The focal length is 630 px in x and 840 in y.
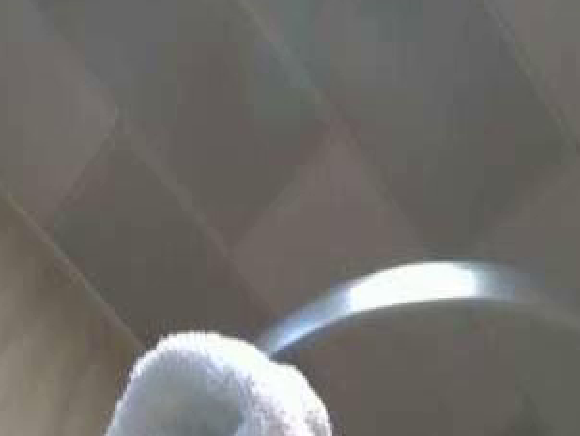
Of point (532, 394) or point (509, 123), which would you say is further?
point (532, 394)

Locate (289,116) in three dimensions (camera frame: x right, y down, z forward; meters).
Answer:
(-0.004, -0.133, 1.105)

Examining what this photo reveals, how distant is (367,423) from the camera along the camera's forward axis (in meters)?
1.254

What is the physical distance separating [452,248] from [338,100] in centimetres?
29.7

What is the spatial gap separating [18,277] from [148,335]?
0.940 ft

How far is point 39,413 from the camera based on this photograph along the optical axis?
1073 millimetres

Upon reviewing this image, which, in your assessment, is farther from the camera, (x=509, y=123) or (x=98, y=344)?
(x=98, y=344)

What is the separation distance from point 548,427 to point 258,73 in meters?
0.777

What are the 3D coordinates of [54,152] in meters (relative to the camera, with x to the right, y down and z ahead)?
(-0.456, -0.095, 1.182)

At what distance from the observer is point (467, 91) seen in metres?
1.066

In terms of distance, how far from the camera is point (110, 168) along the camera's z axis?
1.179 m

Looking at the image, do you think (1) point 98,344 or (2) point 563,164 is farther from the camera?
(1) point 98,344

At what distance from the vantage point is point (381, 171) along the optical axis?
44.29 inches

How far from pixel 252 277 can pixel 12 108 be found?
0.520m

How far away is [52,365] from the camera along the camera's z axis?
1.144 m

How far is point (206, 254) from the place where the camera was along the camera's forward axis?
4.017 feet

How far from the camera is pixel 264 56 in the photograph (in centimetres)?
106.9

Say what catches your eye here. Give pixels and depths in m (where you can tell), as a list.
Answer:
- ceiling (354, 45): 1.051 m
- towel (210, 413)
